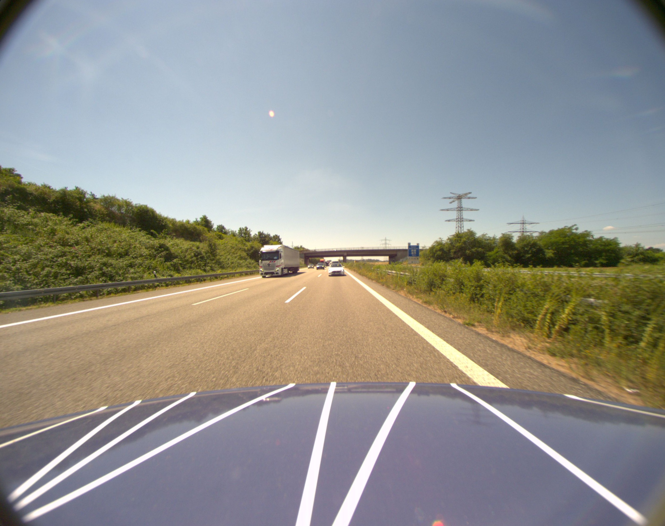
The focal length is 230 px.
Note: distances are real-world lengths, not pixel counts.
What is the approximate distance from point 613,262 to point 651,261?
17064 mm

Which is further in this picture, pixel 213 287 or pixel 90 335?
pixel 213 287

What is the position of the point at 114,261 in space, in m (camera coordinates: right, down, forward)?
(-16.68, -0.30, 17.79)

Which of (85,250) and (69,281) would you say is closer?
(69,281)

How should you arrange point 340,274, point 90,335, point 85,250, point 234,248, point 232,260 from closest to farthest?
point 90,335 < point 85,250 < point 340,274 < point 232,260 < point 234,248

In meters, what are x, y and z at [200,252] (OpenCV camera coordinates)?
(-17.27, -1.68, 30.34)

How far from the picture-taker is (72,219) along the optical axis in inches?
824

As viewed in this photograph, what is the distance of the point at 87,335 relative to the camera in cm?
601

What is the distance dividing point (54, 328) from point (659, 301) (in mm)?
13341

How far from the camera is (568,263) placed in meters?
71.2

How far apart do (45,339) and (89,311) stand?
4567 millimetres

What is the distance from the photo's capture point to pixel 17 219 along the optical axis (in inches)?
608

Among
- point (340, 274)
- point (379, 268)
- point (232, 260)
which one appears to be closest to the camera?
point (379, 268)

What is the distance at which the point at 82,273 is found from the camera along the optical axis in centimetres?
1493

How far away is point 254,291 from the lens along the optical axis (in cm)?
1448

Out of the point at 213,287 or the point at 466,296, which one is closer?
the point at 466,296

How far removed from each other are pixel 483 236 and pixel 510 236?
9.27 meters

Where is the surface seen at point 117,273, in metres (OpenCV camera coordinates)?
(-15.84, 0.58, 17.08)

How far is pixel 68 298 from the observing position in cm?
1306

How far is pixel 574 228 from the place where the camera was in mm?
73373

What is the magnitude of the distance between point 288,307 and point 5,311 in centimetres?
1318

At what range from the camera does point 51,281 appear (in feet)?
42.7

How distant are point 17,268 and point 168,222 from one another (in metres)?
22.4
